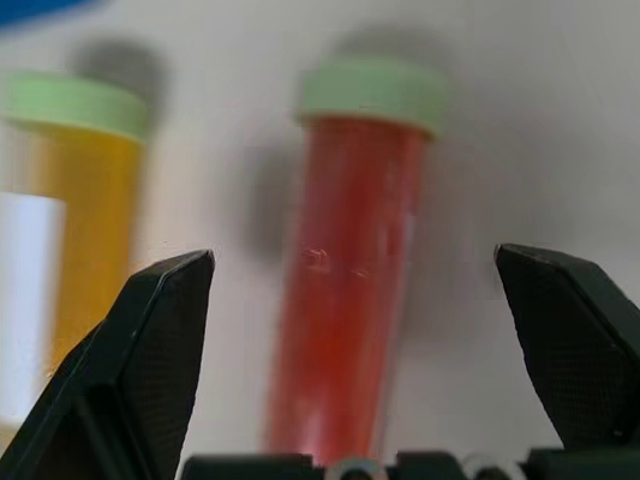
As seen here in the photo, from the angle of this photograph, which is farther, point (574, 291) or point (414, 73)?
point (414, 73)

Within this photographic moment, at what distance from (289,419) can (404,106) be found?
0.074 meters

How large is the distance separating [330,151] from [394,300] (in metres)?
0.036

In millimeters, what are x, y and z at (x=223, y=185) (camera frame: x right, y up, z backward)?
(-25, 15, -126)

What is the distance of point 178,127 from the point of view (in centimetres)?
12.9

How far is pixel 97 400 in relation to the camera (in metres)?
0.061

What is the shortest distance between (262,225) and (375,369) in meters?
0.046

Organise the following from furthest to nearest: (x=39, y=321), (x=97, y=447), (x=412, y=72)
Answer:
(x=39, y=321), (x=412, y=72), (x=97, y=447)

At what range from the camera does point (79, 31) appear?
0.135 m

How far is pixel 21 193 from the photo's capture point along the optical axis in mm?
120

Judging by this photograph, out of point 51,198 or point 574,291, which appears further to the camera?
point 51,198

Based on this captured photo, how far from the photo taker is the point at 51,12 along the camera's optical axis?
13.7cm

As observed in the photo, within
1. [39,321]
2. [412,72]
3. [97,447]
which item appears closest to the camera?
[97,447]

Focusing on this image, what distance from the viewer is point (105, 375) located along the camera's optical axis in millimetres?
61

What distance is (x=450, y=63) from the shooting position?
0.116 meters

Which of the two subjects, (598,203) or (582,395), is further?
(598,203)

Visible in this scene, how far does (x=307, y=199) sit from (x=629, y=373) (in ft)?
0.223

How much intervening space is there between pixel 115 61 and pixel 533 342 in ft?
0.421

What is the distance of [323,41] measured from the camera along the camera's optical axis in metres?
0.121

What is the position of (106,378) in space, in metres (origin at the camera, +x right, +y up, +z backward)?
(-0.028, -0.018, -0.061)

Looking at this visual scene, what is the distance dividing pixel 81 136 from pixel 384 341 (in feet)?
0.288

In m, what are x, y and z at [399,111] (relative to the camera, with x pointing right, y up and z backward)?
(0.016, 0.027, -0.098)

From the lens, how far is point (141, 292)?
0.074 m
